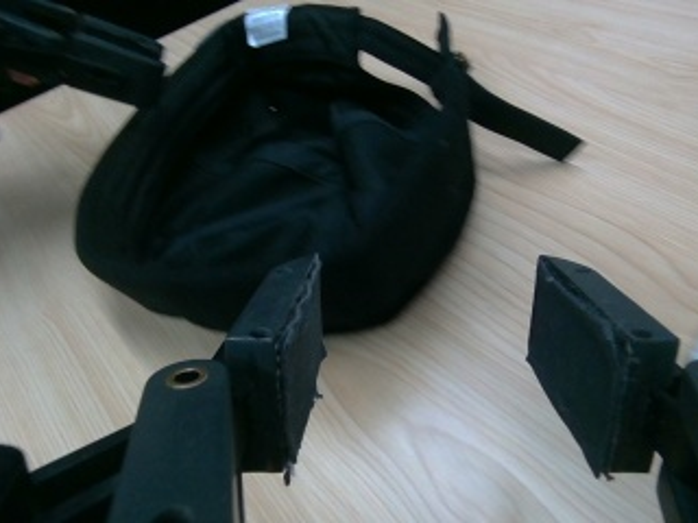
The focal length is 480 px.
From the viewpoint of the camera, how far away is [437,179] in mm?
171

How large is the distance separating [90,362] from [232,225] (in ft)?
0.28

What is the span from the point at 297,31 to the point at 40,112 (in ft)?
0.81

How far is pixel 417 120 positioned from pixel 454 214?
0.08 m

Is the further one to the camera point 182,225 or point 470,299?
point 182,225

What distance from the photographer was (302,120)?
0.28 meters

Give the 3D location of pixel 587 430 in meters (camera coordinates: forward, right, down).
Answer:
(0.077, 0.040, 0.029)

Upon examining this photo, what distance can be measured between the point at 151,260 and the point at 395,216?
0.13m

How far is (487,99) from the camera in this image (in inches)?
8.60

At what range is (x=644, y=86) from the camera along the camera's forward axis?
0.27m

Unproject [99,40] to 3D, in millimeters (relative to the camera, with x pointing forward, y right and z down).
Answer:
(230, -116, -104)

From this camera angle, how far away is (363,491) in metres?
0.16

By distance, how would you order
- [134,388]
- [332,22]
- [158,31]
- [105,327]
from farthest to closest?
[158,31]
[332,22]
[105,327]
[134,388]

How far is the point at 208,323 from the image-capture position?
202 millimetres

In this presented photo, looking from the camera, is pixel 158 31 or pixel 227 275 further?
pixel 158 31

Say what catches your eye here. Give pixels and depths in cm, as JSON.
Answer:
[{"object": "cap", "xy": [286, 186], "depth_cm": 24.5}]

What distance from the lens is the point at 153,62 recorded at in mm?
239

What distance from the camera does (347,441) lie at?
0.17m
